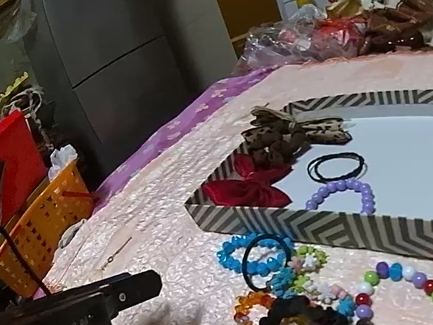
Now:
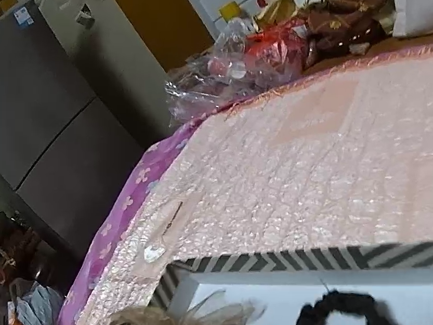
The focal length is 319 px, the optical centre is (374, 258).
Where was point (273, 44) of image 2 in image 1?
[339, 31]
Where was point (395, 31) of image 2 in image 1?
[432, 43]
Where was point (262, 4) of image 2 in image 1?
[331, 0]
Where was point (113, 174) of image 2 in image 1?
[160, 106]
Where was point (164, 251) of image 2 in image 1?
hidden
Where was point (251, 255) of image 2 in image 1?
[357, 94]
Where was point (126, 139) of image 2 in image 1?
[178, 80]
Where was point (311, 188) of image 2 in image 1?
hidden
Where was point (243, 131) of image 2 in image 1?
[319, 74]
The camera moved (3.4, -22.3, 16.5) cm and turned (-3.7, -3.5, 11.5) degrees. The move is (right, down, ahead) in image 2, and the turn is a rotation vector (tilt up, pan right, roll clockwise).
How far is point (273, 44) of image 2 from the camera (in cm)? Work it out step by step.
Same point in image 1: (339, 31)
Lens distortion: too large to triangulate
Estimated depth ≈ 61.7 cm
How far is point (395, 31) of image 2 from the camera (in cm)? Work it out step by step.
Same point in image 1: (432, 43)
Lens distortion: too large to triangulate
Estimated depth ≈ 56.3 cm
